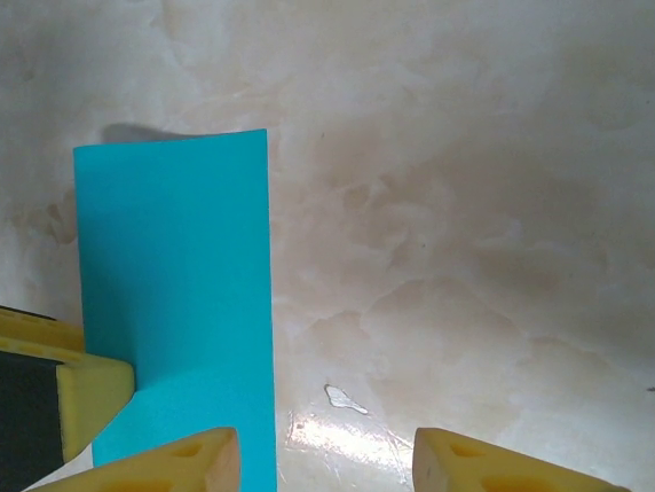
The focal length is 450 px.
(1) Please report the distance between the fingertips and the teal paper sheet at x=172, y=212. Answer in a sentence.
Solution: The Euclidean distance from the gripper fingertips to the teal paper sheet at x=172, y=212 is 4.9 in.
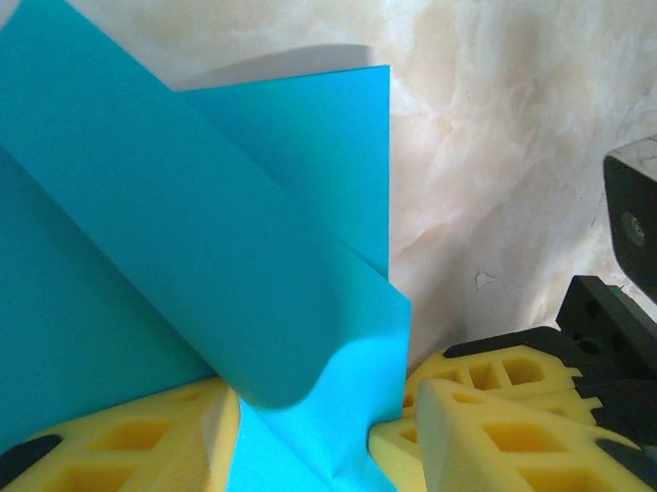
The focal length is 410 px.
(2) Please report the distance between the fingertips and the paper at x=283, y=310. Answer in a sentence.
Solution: The Euclidean distance from the gripper fingertips to the paper at x=283, y=310 is 1.0 in.
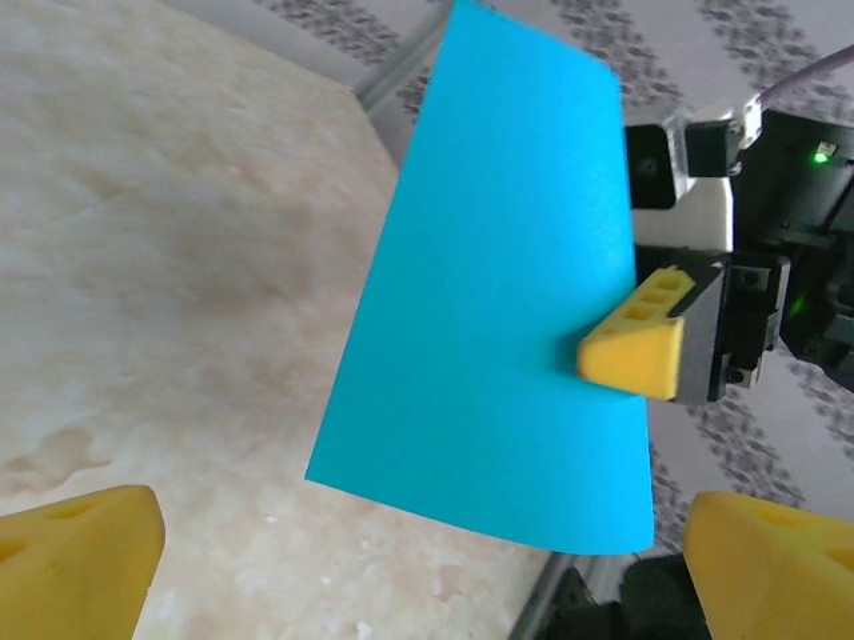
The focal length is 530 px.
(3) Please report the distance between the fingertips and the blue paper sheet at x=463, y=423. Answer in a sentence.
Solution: The Euclidean distance from the gripper fingertips to the blue paper sheet at x=463, y=423 is 4.3 in.
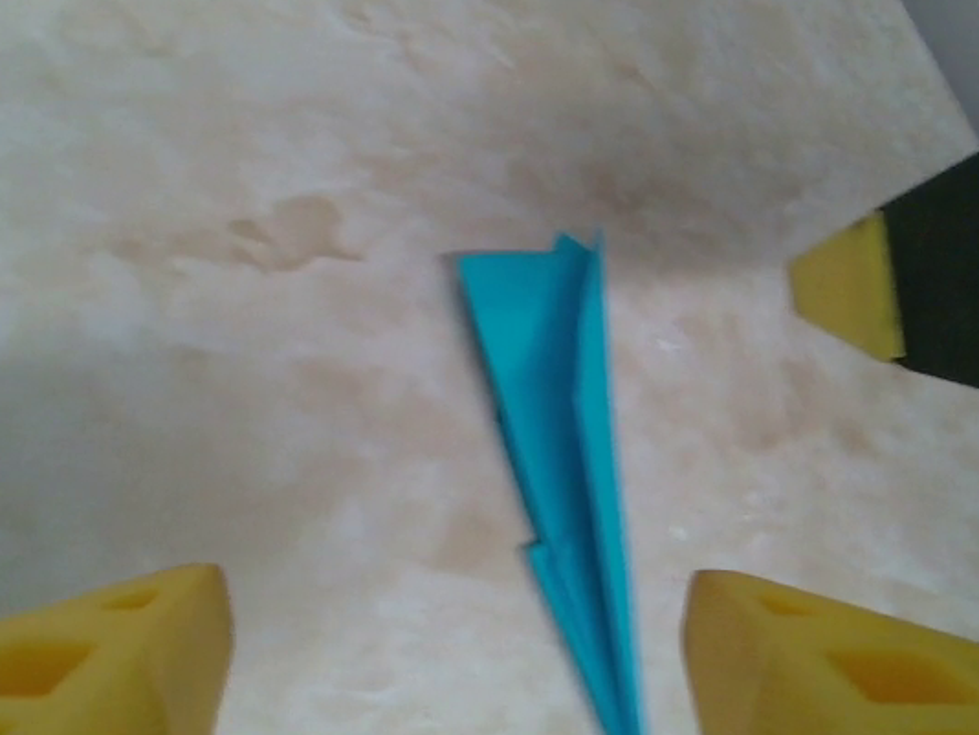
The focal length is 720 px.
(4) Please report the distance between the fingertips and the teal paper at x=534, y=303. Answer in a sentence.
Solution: The Euclidean distance from the gripper fingertips to the teal paper at x=534, y=303 is 7.3 in.
